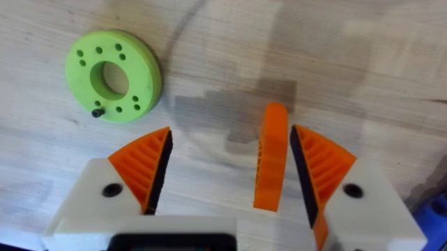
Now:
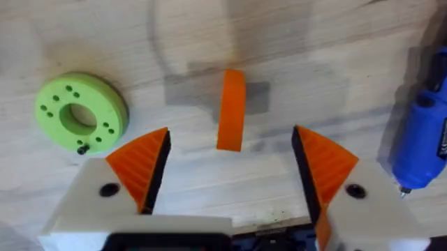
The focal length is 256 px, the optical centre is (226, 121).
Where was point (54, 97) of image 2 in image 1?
[98, 48]
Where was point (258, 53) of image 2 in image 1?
[315, 98]
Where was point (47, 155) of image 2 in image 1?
[50, 99]
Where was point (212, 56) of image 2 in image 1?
[271, 81]
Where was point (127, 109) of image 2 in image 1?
[161, 92]
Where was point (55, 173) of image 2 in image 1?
[49, 120]
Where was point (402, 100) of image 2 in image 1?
[416, 196]
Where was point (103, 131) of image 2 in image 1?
[128, 103]
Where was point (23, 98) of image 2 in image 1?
[59, 33]
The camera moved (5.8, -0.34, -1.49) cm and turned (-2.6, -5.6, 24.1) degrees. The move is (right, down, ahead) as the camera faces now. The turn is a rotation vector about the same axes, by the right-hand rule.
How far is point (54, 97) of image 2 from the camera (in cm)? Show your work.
Match in image 1: (98, 48)
Lens distortion: small
With the camera's turn undone = (98, 48) rotated by (2.6, 5.6, -24.1) degrees = (106, 91)
Parallax in x = 106 - 54 = 52 px
Pixels from centre = 106 - 226 = -120 px
Depth = (focal length × move right - pixels from centre × move ahead) / parallax = (256 × 5.8 - (-120) × (-1.49)) / 52 = (1484.8 - 178.8) / 52 = 1306 / 52 = 25.1 cm
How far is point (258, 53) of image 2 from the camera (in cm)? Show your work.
Match in image 1: (315, 98)
Lens distortion: small
With the camera's turn undone = (315, 98) rotated by (2.6, 5.6, -24.1) degrees = (324, 44)
Parallax in x = 324 - 258 = 66 px
Pixels from centre = 324 - 226 = 98 px
Depth = (focal length × move right - pixels from centre × move ahead) / parallax = (256 × 5.8 - 98 × (-1.49)) / 66 = (1484.8 - (-146.02)) / 66 = 1630.82 / 66 = 24.7 cm
